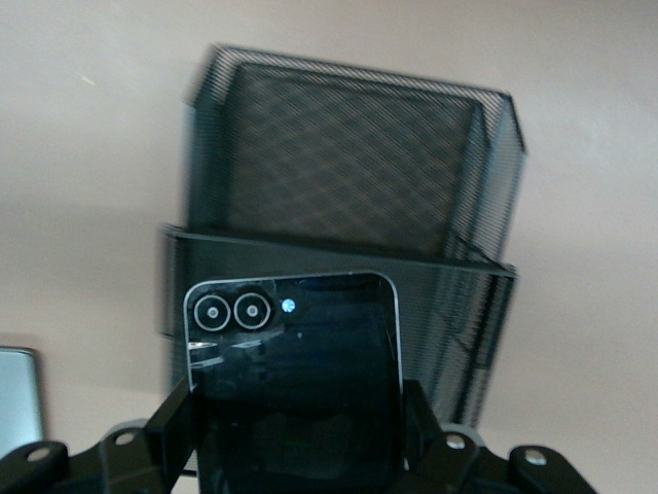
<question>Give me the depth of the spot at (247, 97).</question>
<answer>38.4 cm</answer>
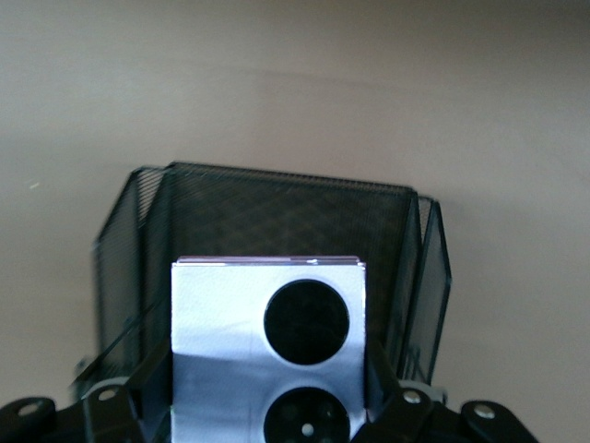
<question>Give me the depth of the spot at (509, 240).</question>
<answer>36.2 cm</answer>
